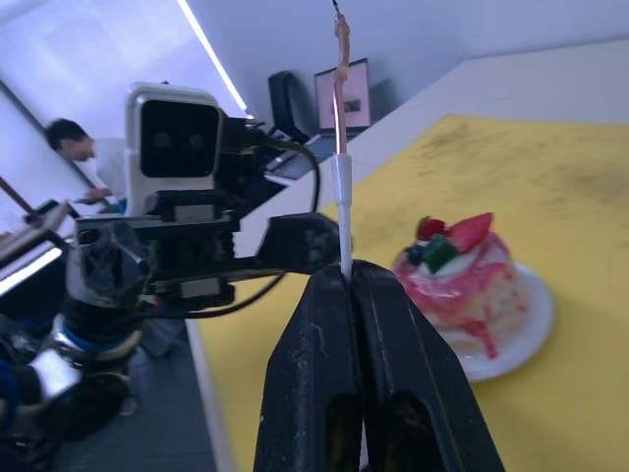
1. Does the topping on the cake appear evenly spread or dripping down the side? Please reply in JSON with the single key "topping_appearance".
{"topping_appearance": "dripping down the side"}
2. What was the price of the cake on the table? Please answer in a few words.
The photo cannot show this.
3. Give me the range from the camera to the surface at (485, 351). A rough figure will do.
250 millimeters.
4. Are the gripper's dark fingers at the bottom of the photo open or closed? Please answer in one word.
Closed
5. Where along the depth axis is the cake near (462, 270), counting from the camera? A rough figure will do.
241 millimeters.
